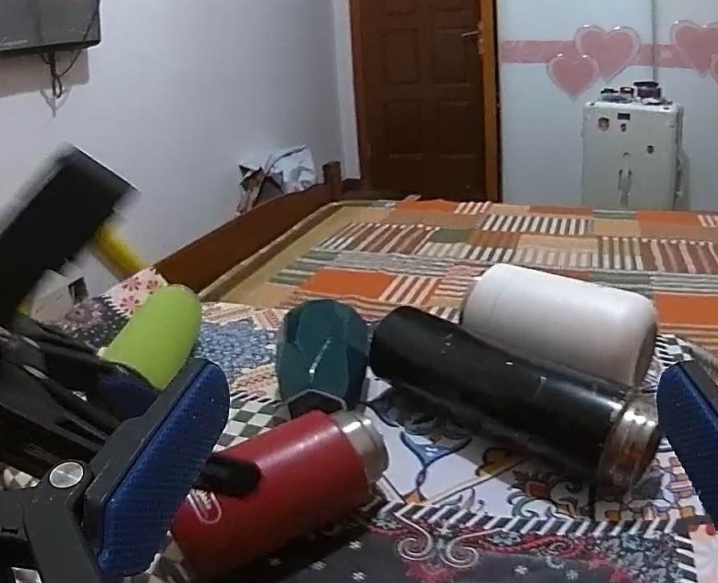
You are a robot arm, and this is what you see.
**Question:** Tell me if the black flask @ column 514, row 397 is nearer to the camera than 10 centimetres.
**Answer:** nope

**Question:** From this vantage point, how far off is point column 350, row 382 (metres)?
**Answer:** About 0.352 metres from the camera.

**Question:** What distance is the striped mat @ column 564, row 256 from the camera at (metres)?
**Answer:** The depth is 1.084 metres.

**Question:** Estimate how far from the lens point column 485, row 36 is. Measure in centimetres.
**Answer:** That's 199.2 centimetres.

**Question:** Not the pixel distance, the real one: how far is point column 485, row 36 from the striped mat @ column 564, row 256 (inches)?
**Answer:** roughly 54.3 inches

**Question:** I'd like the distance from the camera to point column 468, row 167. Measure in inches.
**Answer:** 113.0 inches from the camera.

